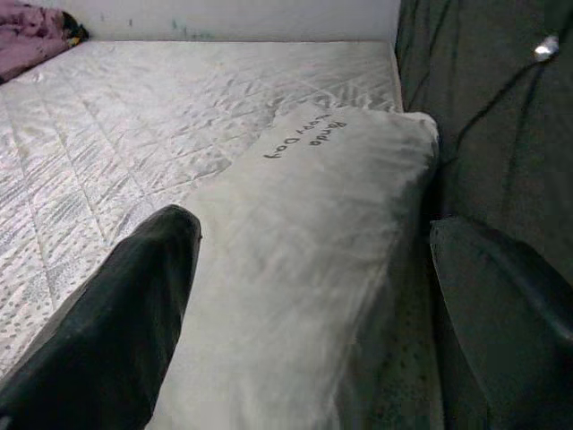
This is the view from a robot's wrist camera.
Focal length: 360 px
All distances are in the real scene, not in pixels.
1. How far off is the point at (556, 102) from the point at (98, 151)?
86.0 cm
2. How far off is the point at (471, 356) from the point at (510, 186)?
24.0 cm
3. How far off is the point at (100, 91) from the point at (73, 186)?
49.1 cm
